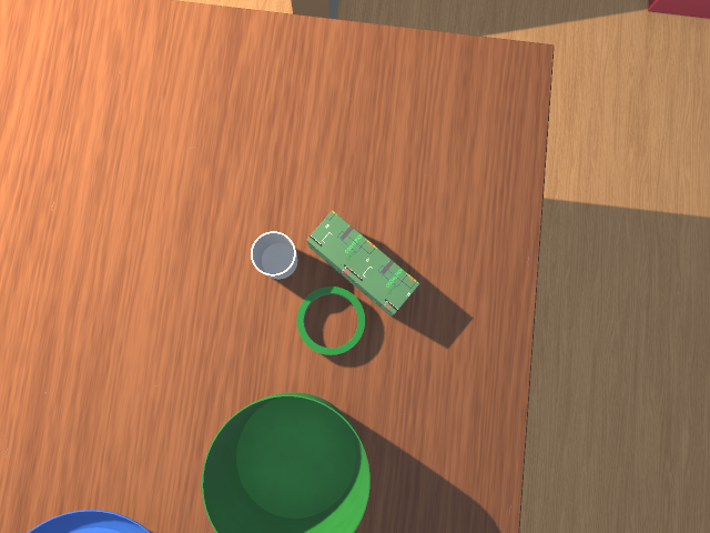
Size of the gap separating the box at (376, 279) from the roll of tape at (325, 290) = 1.2 centimeters
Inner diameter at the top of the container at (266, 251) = 5.5 centimeters
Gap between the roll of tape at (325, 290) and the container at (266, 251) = 3.9 centimeters
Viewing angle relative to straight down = 7°
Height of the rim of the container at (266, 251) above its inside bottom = 6.5 centimeters
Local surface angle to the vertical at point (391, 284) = 90°
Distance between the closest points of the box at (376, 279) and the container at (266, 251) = 1.8 centimeters
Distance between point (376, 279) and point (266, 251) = 17.1 centimeters
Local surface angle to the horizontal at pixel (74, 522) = 27°
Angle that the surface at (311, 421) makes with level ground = 0°
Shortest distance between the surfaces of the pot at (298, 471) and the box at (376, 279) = 14.0 centimeters
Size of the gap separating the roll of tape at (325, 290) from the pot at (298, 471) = 5.6 centimeters
